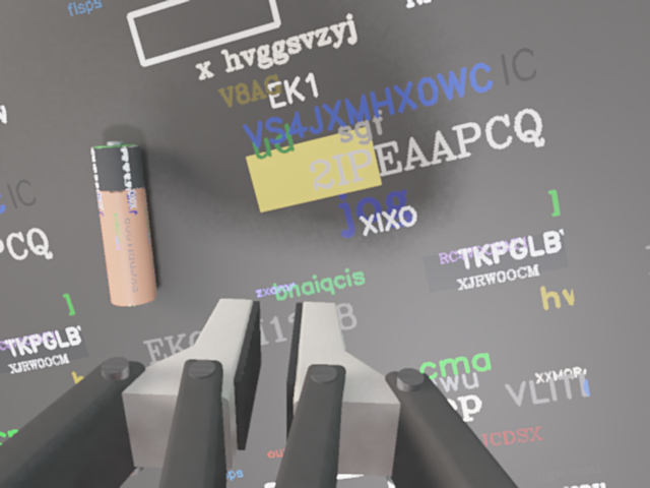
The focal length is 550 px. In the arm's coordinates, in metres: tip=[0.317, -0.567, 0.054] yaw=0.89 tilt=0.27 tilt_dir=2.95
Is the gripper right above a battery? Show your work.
Battery: at (125, 223)
Spot straight below the gripper: (316, 270)
Offset right in the image ~ -0.058 m
Offset up in the image ~ 0.014 m
Image right, in the arm's axes = (cos(yaw), sin(yaw)) = (cos(0.89), sin(0.89)) = (0.629, 0.777)
Image up, in the arm's axes = (-sin(yaw), cos(yaw)) = (-0.777, 0.629)
Move = offset right * image right + offset up * image up = -0.058 * (0.629, 0.777) + 0.014 * (-0.777, 0.629) = (-0.047, -0.036) m
Goal = tip + move = (0.317, -0.567) + (-0.047, -0.036) = (0.270, -0.603) m
Distance to move = sqrt((-0.047)**2 + (-0.036)**2) = 0.059 m
Lined up (within 0.02 m)? 0.059 >= 0.02, so no
